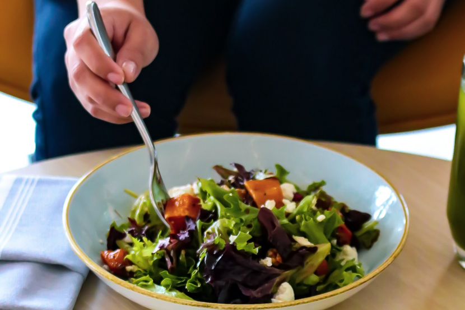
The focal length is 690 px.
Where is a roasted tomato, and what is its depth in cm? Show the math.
Location: (181, 211)
Endpoints: (170, 225), (195, 196)
Span in pixels = √((195 − 170)² + (225 − 196)²) = 38 px
Real span ≈ 3.1 cm
Distance = focal length × real span ÷ span in pixels = 690 × 3.1 ÷ 38 = 56.3 cm
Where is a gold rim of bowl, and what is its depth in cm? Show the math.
Location: (222, 305)
Endpoints: (65, 232), (399, 252)
Span in pixels = √((399 − 65)² + (252 − 232)²) = 335 px
Real span ≈ 22.6 cm
Distance = focal length × real span ÷ span in pixels = 690 × 22.6 ÷ 335 = 46.5 cm
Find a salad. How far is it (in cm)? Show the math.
Location: (242, 240)
Endpoints: (107, 244), (379, 235)
Span in pixels = √((379 − 107)² + (244 − 235)²) = 272 px
Real span ≈ 20.2 cm
Distance = focal length × real span ÷ span in pixels = 690 × 20.2 ÷ 272 = 51.2 cm
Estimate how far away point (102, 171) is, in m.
0.618
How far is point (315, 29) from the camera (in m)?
0.826
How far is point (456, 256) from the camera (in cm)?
54.9
